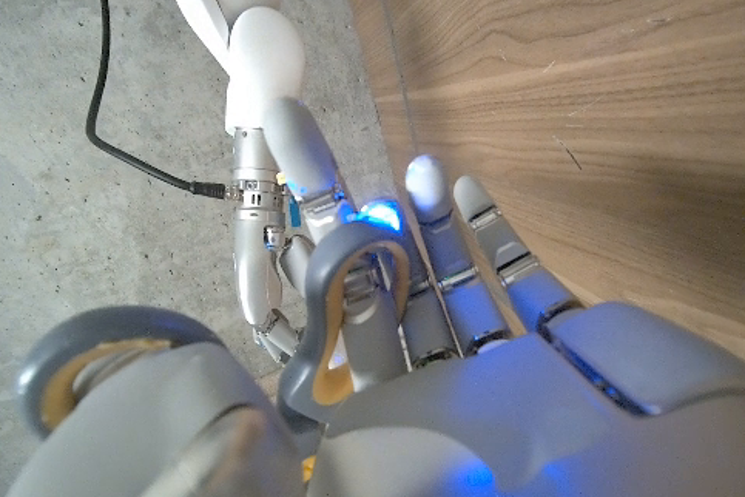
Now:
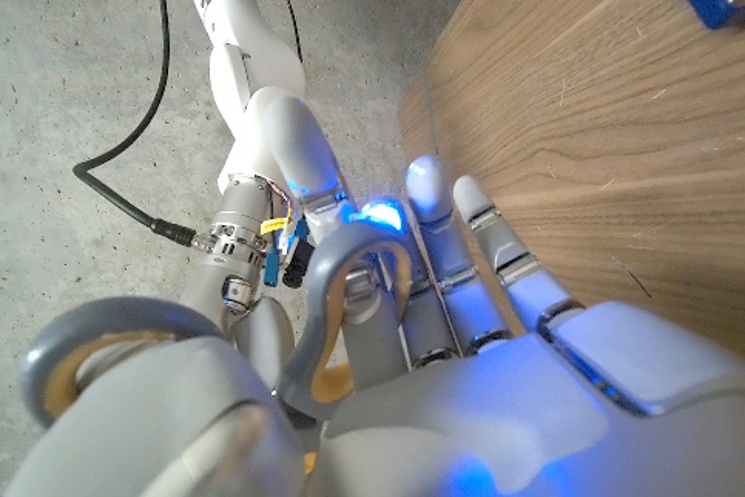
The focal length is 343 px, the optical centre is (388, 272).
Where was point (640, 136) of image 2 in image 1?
[576, 18]
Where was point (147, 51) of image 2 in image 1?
out of view
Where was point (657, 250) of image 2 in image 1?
[586, 127]
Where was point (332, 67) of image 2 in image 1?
out of view
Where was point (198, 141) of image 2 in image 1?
[124, 44]
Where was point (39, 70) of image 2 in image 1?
out of view
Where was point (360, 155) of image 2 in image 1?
[310, 42]
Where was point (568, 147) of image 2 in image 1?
[516, 28]
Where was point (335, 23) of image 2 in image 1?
out of view
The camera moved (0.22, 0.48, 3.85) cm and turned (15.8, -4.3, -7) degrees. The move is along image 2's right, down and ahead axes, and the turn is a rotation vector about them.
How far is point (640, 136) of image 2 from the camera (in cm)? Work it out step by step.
Same point in image 1: (576, 18)
Lens distortion: small, but non-square pixels can throw off triangulation
Estimated depth ≈ 20.8 cm
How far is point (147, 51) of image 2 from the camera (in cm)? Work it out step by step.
Same point in image 1: out of view, so can't triangulate
Estimated depth ≈ 68.0 cm
